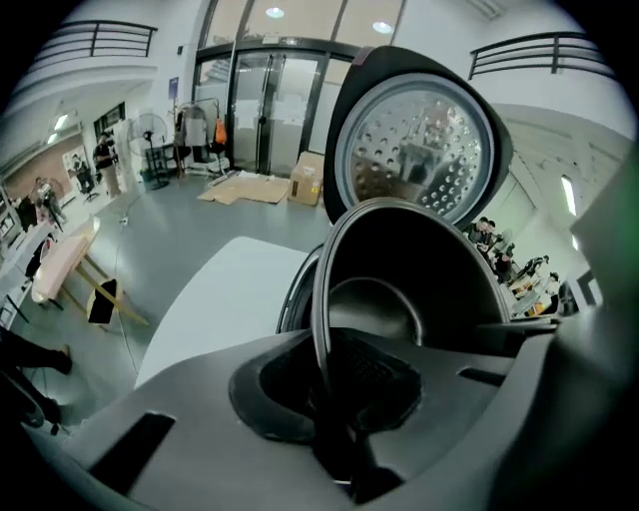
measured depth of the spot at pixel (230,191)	2167 mm.
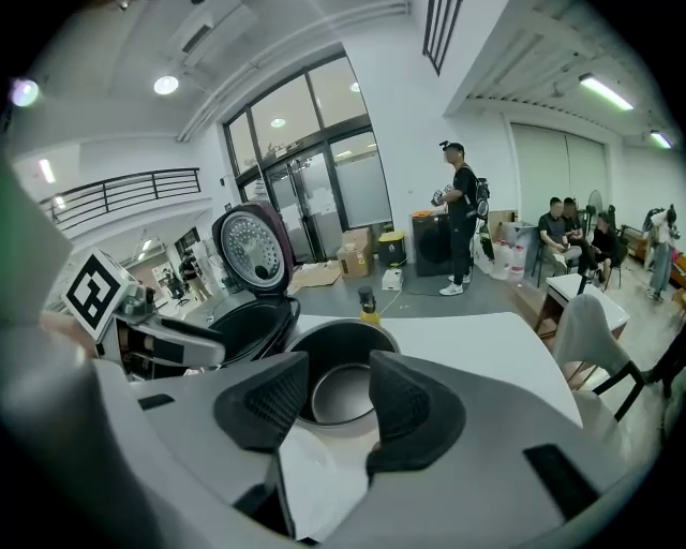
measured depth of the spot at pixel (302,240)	3676 mm.
